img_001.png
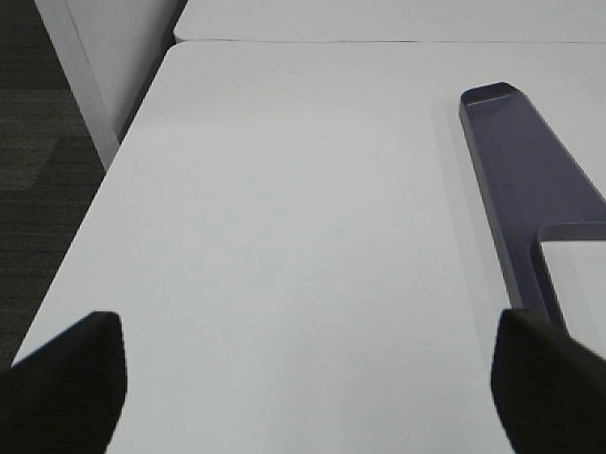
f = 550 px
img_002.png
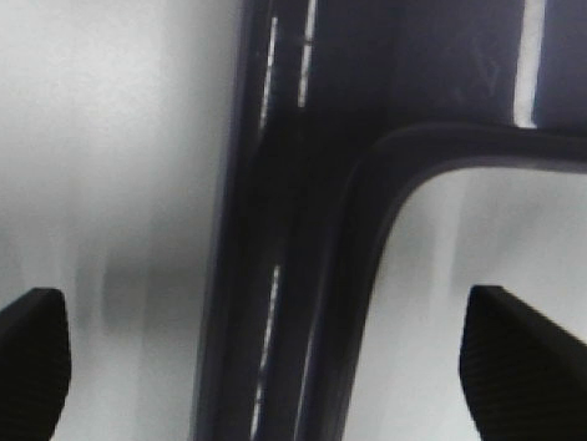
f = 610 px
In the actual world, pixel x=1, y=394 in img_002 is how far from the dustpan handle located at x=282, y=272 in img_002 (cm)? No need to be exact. Around 8 centimeters.
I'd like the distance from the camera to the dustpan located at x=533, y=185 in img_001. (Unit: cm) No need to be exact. About 51 centimeters from the camera.
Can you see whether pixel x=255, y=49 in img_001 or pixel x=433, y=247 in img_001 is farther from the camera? The farther one is pixel x=255, y=49 in img_001.
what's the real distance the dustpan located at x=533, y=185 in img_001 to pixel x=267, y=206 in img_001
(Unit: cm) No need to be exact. Around 25 centimeters, point to point.
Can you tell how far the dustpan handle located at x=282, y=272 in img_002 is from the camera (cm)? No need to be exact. That's 16 centimeters.
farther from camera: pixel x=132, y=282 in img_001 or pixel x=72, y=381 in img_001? Farther: pixel x=132, y=282 in img_001
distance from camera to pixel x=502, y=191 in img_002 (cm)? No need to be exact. About 15 centimeters from the camera.
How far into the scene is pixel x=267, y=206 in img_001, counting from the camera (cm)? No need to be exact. Its depth is about 50 centimeters.
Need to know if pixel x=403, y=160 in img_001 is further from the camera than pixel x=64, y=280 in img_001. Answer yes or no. Yes
